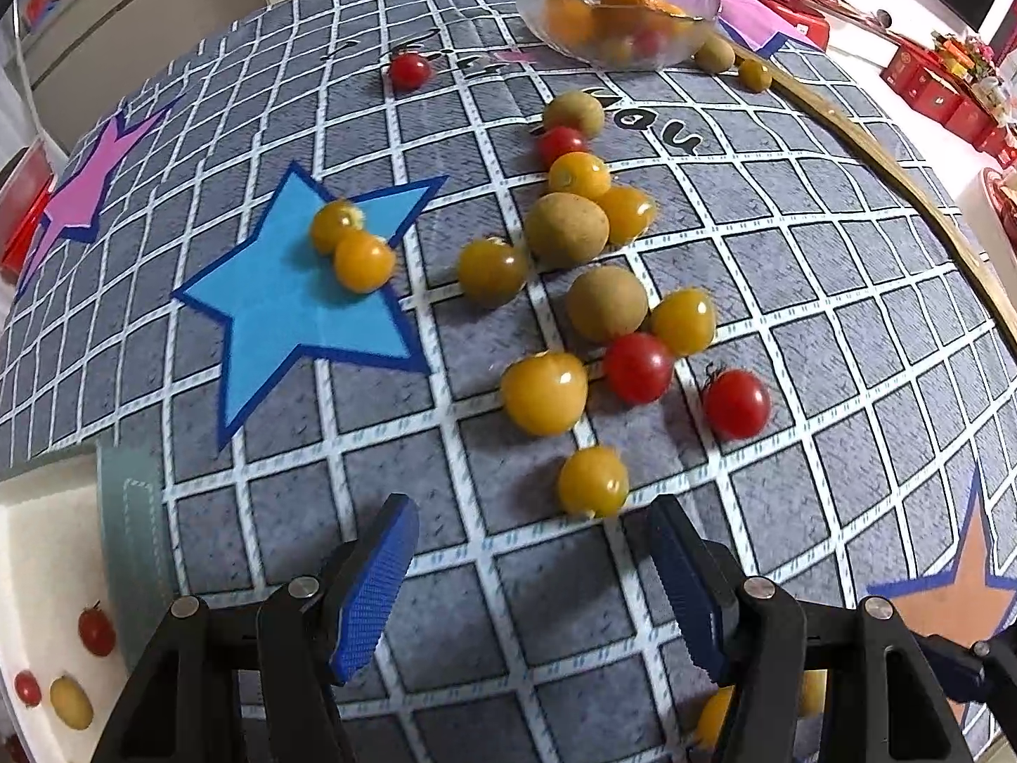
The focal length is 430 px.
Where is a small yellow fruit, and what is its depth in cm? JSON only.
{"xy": [365, 258], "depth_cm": 13.3}
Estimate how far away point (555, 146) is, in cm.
15.2
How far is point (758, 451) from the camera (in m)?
0.129
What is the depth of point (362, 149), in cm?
17.1
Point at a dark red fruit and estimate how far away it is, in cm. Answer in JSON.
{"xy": [638, 363], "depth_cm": 12.1}
